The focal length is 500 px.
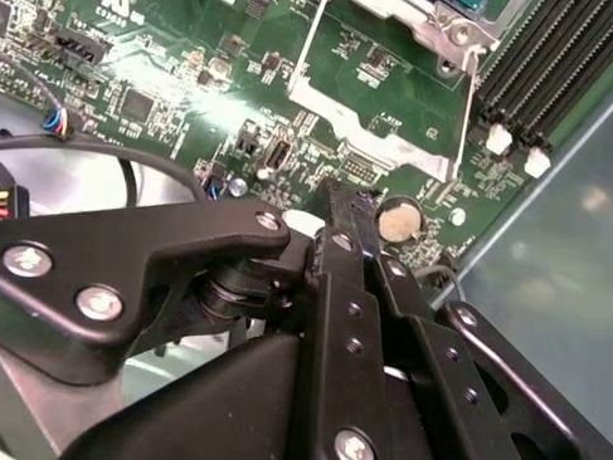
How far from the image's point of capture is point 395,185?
0.729 ft

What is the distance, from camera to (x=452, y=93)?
20.1 cm

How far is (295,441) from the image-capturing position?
65 millimetres

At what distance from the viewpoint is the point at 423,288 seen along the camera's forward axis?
250 mm

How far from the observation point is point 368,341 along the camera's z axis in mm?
86

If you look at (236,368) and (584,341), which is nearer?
(236,368)

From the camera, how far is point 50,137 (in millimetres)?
196

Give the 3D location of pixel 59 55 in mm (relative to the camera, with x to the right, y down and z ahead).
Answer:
(-95, -67, 190)

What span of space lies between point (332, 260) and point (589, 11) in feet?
0.491

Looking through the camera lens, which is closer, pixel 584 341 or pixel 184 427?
pixel 184 427

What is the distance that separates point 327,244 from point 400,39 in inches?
4.26

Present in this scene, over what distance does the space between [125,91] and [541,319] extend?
18.3 centimetres

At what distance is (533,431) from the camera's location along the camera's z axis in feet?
0.325

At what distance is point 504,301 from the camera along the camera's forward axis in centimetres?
20.7

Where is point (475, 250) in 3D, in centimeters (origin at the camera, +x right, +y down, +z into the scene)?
(8.0, 1.0, 23.7)

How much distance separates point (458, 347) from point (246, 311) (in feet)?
0.149

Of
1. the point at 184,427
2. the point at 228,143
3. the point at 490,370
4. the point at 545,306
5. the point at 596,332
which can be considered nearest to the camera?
the point at 184,427

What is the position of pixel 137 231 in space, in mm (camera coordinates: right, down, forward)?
(-30, 0, 87)

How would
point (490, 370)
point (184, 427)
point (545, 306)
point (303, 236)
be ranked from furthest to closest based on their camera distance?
point (545, 306), point (303, 236), point (490, 370), point (184, 427)

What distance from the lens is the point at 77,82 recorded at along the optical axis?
0.196 meters

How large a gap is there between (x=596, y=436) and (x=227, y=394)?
0.075m

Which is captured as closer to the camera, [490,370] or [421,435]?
[421,435]

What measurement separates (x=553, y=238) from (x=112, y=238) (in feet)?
0.572
